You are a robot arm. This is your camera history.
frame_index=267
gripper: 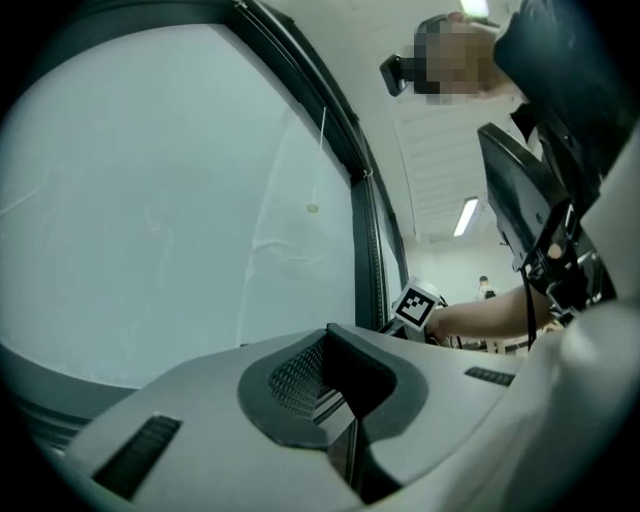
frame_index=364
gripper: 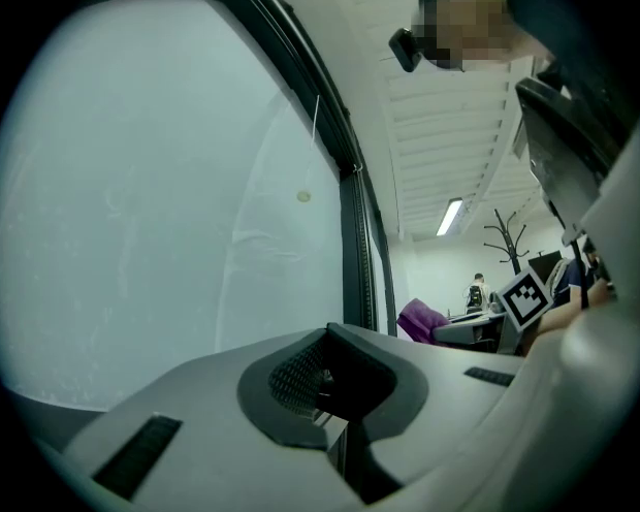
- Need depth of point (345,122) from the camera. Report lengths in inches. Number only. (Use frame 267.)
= 17.7
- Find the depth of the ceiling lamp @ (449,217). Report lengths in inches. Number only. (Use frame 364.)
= 76.5
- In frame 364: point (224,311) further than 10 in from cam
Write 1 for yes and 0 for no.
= 0
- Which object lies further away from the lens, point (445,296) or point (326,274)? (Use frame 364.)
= point (445,296)
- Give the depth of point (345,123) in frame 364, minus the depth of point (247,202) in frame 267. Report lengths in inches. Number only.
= 9.1
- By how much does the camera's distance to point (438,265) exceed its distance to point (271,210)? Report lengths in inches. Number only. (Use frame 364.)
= 81.3
